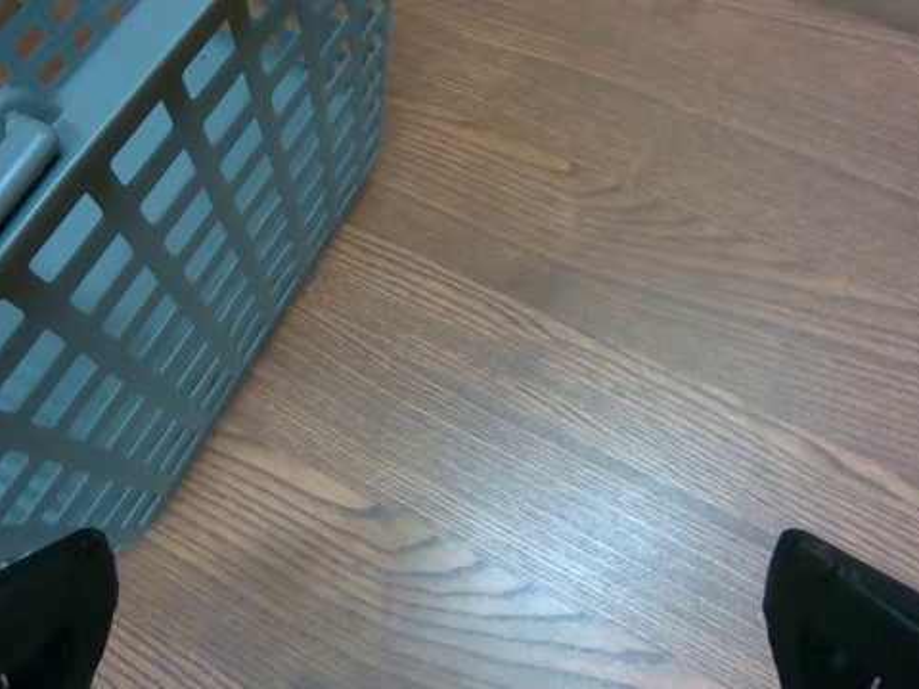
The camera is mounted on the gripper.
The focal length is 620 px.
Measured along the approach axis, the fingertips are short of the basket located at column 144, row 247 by 5 inches.
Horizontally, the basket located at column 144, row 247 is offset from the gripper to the left.
